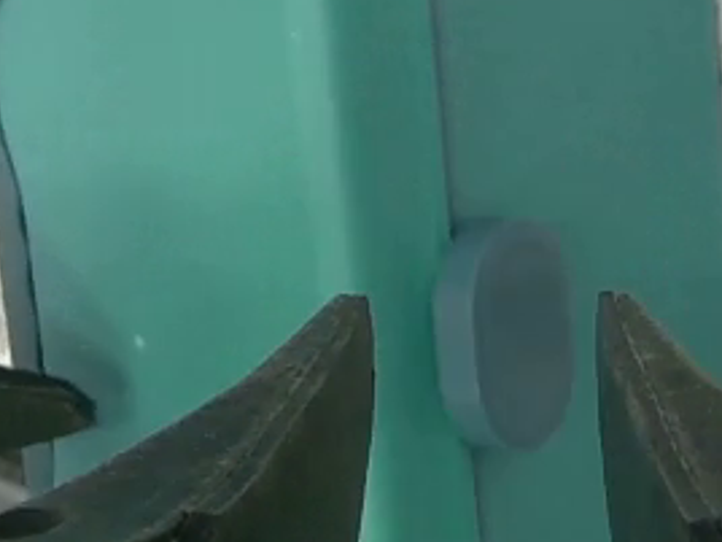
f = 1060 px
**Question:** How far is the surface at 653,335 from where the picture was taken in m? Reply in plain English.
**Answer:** The surface at 653,335 has a depth from the camera of 0.122 m.

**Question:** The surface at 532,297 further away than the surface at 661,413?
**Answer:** Yes.

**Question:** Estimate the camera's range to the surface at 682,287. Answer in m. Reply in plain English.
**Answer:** The camera sees the surface at 682,287 at a depth of 0.280 m.

